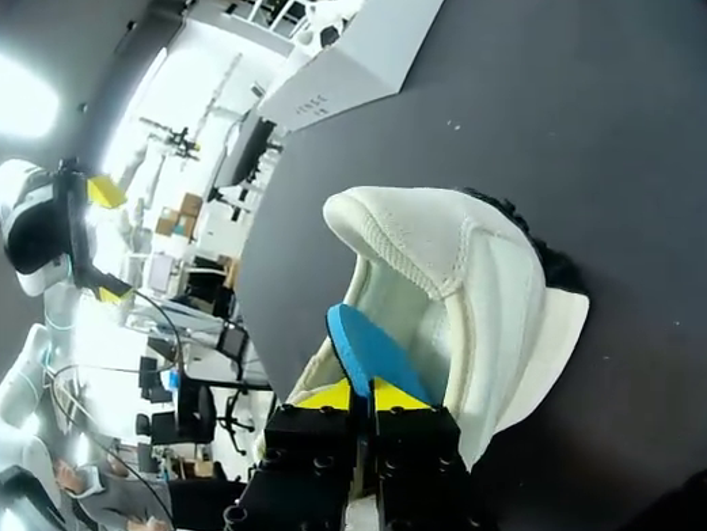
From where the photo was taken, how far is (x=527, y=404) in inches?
4.56

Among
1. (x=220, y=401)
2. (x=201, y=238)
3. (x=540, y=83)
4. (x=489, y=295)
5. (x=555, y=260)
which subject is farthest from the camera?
(x=201, y=238)

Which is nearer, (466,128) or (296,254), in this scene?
(466,128)

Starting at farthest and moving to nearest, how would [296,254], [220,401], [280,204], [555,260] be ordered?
[220,401], [280,204], [296,254], [555,260]

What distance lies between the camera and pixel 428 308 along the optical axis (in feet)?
0.465

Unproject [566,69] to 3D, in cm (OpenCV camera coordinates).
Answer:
(15.7, -15.1, 13.2)

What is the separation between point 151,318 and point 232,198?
1.790m

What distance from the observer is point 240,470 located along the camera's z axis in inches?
87.76

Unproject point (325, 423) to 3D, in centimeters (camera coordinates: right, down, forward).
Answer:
(-0.9, 4.5, 7.4)

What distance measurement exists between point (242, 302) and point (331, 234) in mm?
324

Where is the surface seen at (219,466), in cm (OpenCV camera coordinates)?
(-101.2, 146.1, 156.3)

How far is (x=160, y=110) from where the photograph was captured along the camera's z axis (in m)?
3.098

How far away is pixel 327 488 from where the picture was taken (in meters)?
0.056

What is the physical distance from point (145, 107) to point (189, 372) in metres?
3.846

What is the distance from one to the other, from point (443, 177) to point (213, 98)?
467.2 centimetres

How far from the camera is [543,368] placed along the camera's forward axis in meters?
0.115

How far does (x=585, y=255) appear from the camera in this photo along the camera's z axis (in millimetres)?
115

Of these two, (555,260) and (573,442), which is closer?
(573,442)

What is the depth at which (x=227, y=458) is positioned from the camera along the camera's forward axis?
2.598 m

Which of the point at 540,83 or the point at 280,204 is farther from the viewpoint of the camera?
the point at 280,204

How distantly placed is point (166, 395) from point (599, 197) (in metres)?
4.777

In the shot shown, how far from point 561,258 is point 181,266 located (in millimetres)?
4299

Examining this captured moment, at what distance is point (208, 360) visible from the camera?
2010 mm
